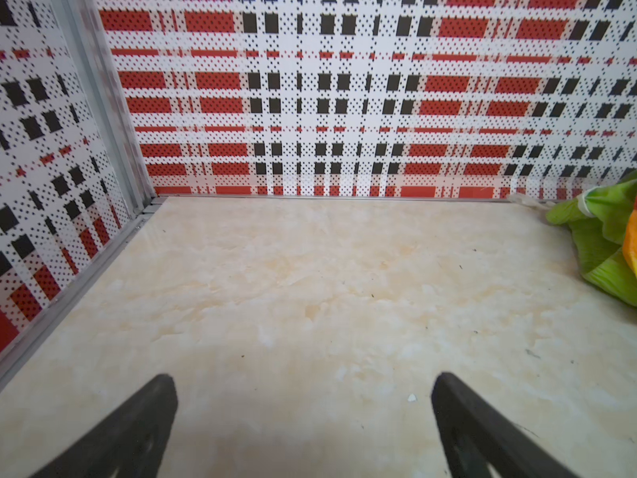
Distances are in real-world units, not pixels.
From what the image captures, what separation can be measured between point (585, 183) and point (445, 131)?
1.035 feet

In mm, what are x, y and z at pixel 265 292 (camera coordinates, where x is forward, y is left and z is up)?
(295, 59, -56)

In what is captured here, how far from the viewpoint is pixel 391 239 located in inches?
15.18

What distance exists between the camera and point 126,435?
0.072 metres

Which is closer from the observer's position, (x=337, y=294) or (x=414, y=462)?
(x=414, y=462)

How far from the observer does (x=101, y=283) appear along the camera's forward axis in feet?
0.958

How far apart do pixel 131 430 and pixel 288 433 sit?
144mm

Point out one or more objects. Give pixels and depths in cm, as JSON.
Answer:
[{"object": "cloth", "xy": [593, 231], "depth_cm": 37.9}, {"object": "bare desk", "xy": [288, 290], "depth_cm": 30.0}]

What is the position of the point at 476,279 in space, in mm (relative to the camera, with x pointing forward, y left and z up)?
(331, -187, -45)

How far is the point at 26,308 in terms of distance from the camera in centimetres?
29.6

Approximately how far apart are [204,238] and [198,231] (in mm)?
24

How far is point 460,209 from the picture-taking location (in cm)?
46.4

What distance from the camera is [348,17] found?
0.380 m

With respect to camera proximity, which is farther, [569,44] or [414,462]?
[569,44]

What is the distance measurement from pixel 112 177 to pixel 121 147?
53 millimetres

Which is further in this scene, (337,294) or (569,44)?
(569,44)

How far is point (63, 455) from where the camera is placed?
0.193 ft

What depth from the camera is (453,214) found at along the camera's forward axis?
45.0cm
